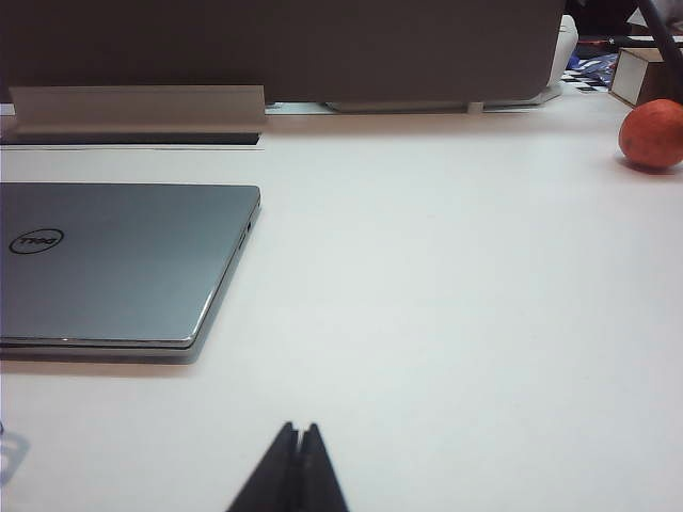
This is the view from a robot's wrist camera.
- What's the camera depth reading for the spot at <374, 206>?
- I'd estimate 49.4 cm.
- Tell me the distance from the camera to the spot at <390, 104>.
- It's 73.9 cm away.
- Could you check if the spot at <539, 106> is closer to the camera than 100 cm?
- Yes
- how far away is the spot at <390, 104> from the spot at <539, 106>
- Close to 25.0 cm.
